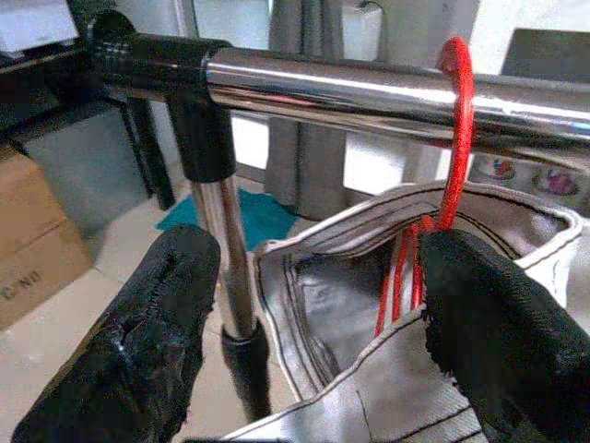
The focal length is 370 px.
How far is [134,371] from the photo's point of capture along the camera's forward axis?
0.197 feet

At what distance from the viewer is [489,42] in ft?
2.034

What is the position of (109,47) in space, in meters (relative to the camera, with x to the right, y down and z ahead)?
(-0.074, -0.067, 0.148)

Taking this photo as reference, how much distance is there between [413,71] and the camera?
11.6 cm

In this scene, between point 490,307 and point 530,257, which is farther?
point 530,257

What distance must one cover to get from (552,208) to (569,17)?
0.629 metres

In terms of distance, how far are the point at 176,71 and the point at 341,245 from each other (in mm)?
110

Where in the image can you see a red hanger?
[463,140]

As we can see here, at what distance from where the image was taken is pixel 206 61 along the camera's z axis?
0.135 m

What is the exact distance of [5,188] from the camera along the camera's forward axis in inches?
37.27

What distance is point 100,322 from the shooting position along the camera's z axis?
0.204 feet

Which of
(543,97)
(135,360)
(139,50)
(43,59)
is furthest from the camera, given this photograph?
(43,59)

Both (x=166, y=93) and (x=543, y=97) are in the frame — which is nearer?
(x=543, y=97)

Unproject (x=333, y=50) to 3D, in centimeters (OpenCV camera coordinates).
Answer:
(9.7, -42.7, 96.0)

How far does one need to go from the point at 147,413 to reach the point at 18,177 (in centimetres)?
114.7

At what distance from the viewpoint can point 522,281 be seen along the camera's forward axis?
0.069 meters

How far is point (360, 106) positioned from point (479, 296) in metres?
0.071

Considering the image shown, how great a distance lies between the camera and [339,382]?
0.442ft
